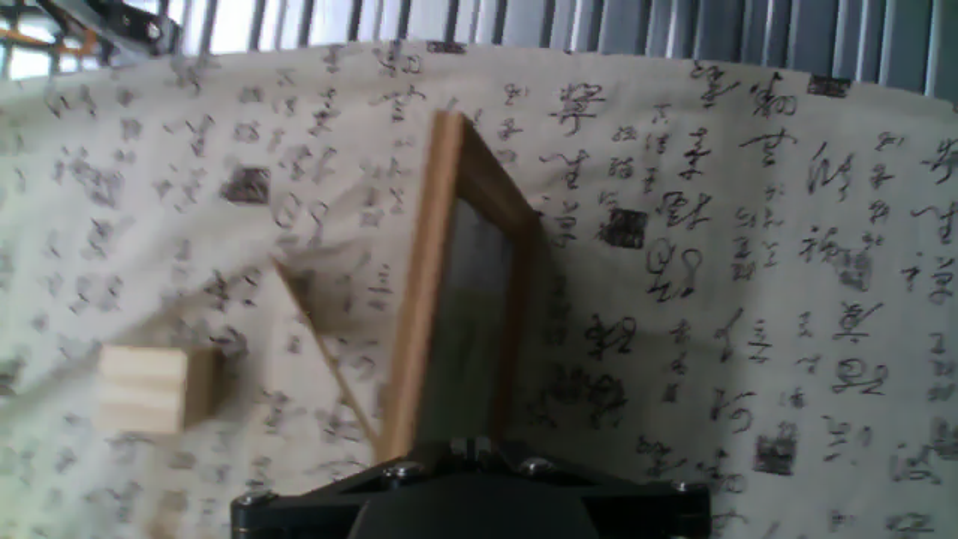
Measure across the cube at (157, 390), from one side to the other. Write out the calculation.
Real size ≈ 6.0 cm
Edge pixels: (156, 433), (158, 348)
Size in pixels = sqrt((158 - 156)^2 + (433 - 348)^2) = 85 px
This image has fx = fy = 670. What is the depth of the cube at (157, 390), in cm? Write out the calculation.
Distance from the camera = focal length * real size / size in pixels = 670 * 6.0 / 85 = 47.3 cm
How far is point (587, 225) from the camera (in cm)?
54.3
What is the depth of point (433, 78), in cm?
54.7
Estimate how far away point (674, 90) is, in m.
0.548
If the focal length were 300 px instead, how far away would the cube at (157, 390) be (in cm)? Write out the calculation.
Distance from the camera = focal length * real size / size in pixels = 300 * 6.0 / 85 = 21.2 cm
